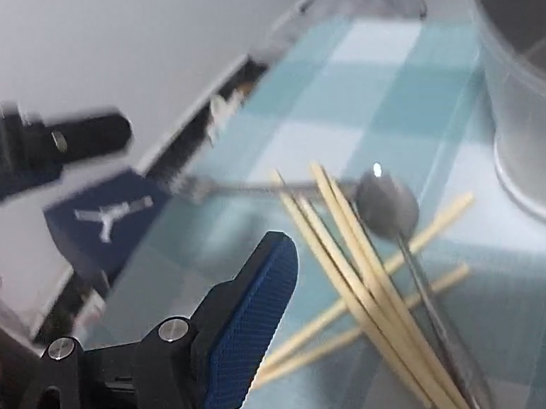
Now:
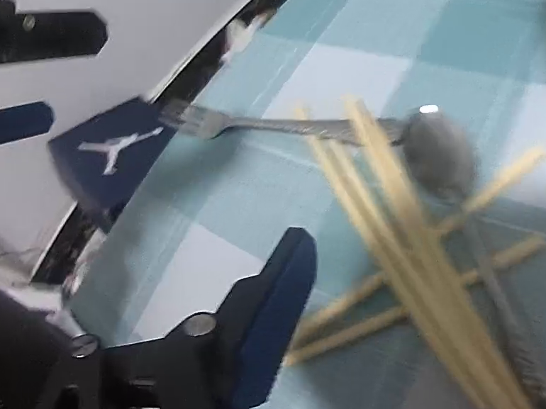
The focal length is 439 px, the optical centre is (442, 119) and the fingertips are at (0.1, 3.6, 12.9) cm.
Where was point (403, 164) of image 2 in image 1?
[357, 216]
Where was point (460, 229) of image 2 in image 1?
[404, 264]
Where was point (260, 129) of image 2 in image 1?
[242, 194]
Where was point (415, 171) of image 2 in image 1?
[367, 220]
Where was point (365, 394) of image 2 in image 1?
[333, 398]
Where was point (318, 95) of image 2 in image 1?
[289, 161]
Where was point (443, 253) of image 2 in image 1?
[390, 283]
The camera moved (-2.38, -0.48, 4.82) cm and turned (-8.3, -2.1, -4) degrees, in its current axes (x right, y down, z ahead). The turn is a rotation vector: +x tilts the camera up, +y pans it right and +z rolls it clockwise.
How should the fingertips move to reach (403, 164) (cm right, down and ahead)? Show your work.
Same point in image 1: (357, 216)
Lens distortion: too large to triangulate
Depth by eye ≈ 20.8 cm
Right of the camera = (x − centre x) × depth / focal length = (403 − 442) × 20.8 / 439 = -1.8 cm
Down from the camera = (y − centre y) × depth / focal length = (164 − 119) × 20.8 / 439 = 2.1 cm
Offset = (right, down, depth) − fingertips = (-1.8, 2.1, 20.8) − (0.1, 3.6, 12.9) = (-1.9, -1.5, 7.9) cm
Is that point where the fingertips would close? no
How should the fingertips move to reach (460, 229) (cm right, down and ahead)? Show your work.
Same point in image 1: (404, 264)
Lens distortion: small
Corrected for the turn = (404, 264) rotated by (8.3, 2.1, 4) degrees = (414, 194)
Disparity in x = 414 − 460 = -46 px
Pixels from centre = 414 − 442 = -28 px
Depth = (focal length × move right − pixels from centre × move ahead) / disparity = (439 × (-2.38) − (-28) × 4.82) / (-46) = (-1044.82 − (-134.96)) / (-46) = -909.86 / (-46) = 19.8 cm
Right of the camera = (x − centre x) × depth / focal length = (460 − 442) × 19.8 / 439 = 0.8 cm
Down from the camera = (y − centre y) × depth / focal length = (229 − 119) × 19.8 / 439 = 5.0 cm
Offset = (right, down, depth) − fingertips = (0.8, 5.0, 19.8) − (0.1, 3.6, 12.9) = (0.7, 1.4, 6.9) cm
Is that point where the fingertips would close? no
